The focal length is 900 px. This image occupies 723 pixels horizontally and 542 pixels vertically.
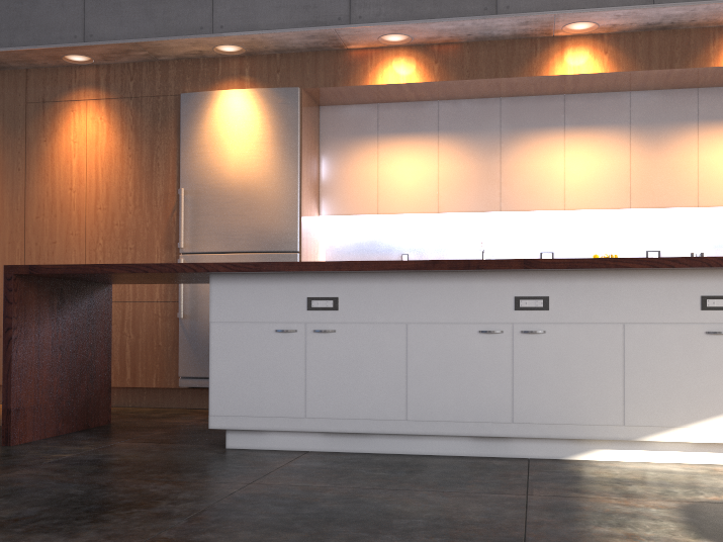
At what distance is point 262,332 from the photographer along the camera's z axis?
4.57 metres

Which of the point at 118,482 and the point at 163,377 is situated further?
the point at 163,377

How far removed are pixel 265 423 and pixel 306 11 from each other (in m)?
3.15

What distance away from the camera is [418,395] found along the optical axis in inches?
173

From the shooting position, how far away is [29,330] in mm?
4884

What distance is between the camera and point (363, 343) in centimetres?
447

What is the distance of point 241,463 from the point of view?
412cm

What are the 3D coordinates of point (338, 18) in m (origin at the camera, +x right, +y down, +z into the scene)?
(-0.16, -1.75, 6.29)

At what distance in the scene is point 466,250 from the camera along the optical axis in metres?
7.30

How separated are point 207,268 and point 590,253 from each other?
3654 mm

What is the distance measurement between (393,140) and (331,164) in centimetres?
54

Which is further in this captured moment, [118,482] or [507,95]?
[507,95]

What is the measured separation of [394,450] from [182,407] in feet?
9.54

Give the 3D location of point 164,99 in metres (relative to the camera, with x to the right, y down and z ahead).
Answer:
(-1.54, -1.34, 7.03)

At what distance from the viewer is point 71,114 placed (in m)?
7.18

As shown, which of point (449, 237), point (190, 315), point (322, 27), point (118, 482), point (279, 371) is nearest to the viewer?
point (118, 482)

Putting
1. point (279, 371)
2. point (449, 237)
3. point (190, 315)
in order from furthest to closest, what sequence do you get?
point (449, 237), point (190, 315), point (279, 371)

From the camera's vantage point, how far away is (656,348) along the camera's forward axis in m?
4.20

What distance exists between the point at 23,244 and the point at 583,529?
5658mm

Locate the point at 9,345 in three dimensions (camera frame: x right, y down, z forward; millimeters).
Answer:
(-1867, 394, 4714)

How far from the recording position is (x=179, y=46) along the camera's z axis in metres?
6.70

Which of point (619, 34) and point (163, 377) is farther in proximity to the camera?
point (163, 377)

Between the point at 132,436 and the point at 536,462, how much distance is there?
92.1 inches
